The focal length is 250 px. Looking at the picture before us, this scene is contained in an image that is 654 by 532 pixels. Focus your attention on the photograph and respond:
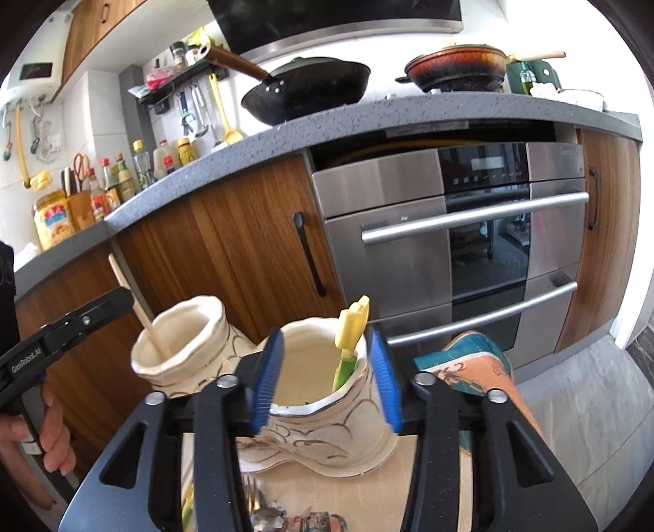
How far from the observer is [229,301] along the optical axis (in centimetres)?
47.0

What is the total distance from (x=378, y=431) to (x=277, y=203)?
341mm

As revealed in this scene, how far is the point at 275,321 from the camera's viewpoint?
0.483 metres

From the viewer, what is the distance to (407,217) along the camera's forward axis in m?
0.382

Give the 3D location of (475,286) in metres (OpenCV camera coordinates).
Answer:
(0.293, 0.032, 0.436)

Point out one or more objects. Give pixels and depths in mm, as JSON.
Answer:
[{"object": "patterned cloth", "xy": [482, 368], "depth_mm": 213}, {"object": "yellow tulip-topped utensil", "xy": [351, 327], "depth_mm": 133}, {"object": "steel oven", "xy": [469, 246], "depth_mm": 397}]

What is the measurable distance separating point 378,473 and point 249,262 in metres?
0.376

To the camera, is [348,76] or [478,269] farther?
[348,76]

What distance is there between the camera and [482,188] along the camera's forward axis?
0.349 metres

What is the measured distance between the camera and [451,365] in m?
0.230

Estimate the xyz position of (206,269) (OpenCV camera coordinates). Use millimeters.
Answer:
(-231, -2, 443)

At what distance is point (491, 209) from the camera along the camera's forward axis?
32.3cm

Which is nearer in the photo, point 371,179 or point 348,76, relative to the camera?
point 371,179

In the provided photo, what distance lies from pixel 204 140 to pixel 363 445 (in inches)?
41.48

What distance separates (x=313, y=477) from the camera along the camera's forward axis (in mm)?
163

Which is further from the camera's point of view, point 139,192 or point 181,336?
point 139,192

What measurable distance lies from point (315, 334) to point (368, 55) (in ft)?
3.231

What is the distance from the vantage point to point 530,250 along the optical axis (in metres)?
0.387
